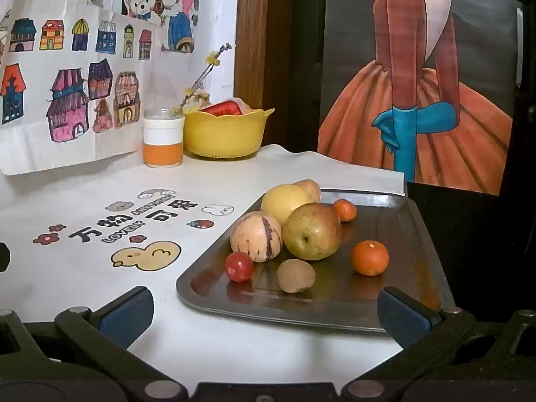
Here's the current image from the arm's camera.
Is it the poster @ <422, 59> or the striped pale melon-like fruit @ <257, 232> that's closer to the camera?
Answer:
the striped pale melon-like fruit
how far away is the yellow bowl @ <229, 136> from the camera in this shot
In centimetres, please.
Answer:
66.6 cm
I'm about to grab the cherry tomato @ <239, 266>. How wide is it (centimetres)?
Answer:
2.3 cm
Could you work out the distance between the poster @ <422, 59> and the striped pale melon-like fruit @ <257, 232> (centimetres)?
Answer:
84.1 cm
